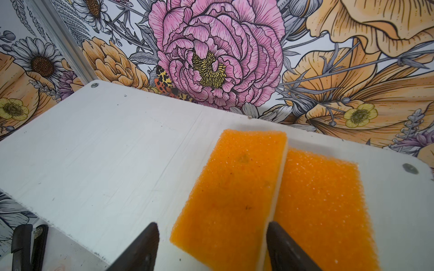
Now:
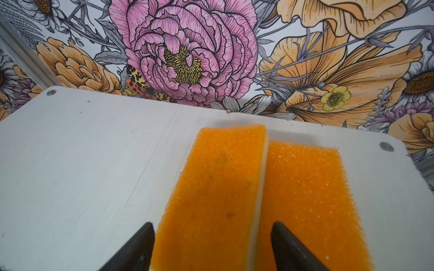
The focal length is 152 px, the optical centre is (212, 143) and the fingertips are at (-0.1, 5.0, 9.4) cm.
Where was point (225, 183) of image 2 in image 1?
[245, 180]
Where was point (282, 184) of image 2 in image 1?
[297, 189]
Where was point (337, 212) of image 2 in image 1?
[350, 222]
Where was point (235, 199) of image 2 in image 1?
[253, 195]
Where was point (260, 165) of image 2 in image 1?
[279, 168]
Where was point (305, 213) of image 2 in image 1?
[318, 219]
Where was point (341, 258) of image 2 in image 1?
[350, 264]
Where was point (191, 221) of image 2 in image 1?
[212, 209]
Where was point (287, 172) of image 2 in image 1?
[304, 179]
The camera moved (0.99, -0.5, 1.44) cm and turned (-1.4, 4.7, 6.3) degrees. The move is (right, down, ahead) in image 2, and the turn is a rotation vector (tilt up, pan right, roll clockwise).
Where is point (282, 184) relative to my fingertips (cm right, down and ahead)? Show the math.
In image 1: (297, 189)
Lens distortion: small
Without the rotation = (297, 189) rotated by (1.4, -4.7, -6.3) degrees = (285, 175)
Parallax in y = 175 - 184 = -9 px, too small to triangulate
Depth by eye ≈ 12.7 cm
Right of the camera ≈ 5.8 cm
Down from the camera ≈ 3.2 cm
From the fingertips = (right, down, depth) - fingertips = (5.8, 3.2, 12.7) - (-0.1, 5.0, 9.4) = (5.9, -1.8, 3.3) cm
Between the fingers? no
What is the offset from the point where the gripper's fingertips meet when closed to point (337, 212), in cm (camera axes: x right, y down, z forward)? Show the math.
In image 1: (350, 222)
Lens distortion: small
Without the rotation = (350, 222) rotated by (1.4, -4.7, -6.3) degrees = (334, 199)
Parallax in y = 199 - 212 = -13 px
Pixels from centre = 199 - 143 = 56 px
Depth = (focal length * move down - pixels from centre * move ahead) / parallax = (152 * (-0.5) - 56 * 1.44) / (-13) = (-76 - 80.64) / (-13) = -156.64 / (-13) = 12.0 cm
Right of the camera ≈ 9.8 cm
Down from the camera ≈ 5.1 cm
From the fingertips = (right, down, depth) - fingertips = (9.8, 5.1, 12.0) - (-0.1, 5.0, 9.4) = (9.9, 0.1, 2.6) cm
Between the fingers? no
